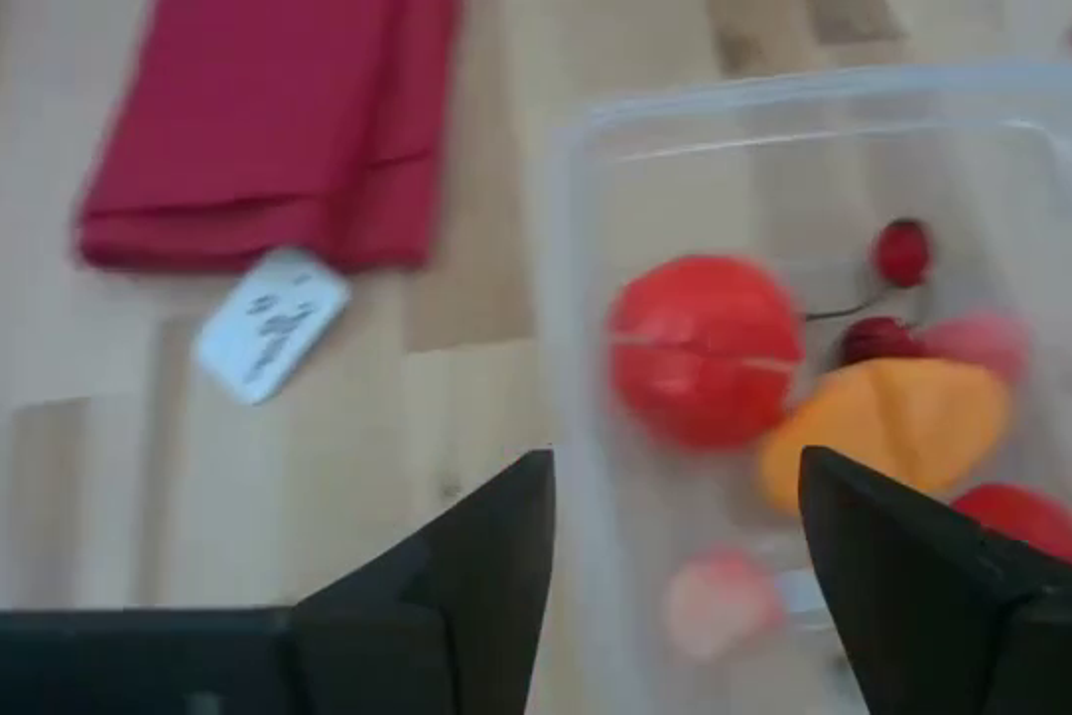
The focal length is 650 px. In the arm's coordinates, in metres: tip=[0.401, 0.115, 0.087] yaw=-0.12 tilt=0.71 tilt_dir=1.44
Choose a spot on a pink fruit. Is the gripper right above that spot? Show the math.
Pink fruit: at (723, 606)
Spot straight below the gripper: (648, 528)
Gap right in the image ≈ 0.022 m
Gap up in the image ≈ -0.024 m
Image right, in the arm's axes = (cos(yaw), sin(yaw)) = (cos(-0.12), sin(-0.12)) = (0.993, -0.120)
Image up, in the arm's axes = (-sin(yaw), cos(yaw)) = (0.120, 0.993)
Move = gap right * image right + gap up * image up = 0.022 * (0.993, -0.120) + (-0.024) * (0.120, 0.993) = (0.019, -0.026) m
Target = tip + move = (0.401, 0.115) + (0.019, -0.026) = (0.420, 0.089) m
Length of the move = sqrt(0.019^2 + (-0.026)^2) = 0.032 m
Lined up (within 0.02 m)? 0.032 >= 0.02, so no
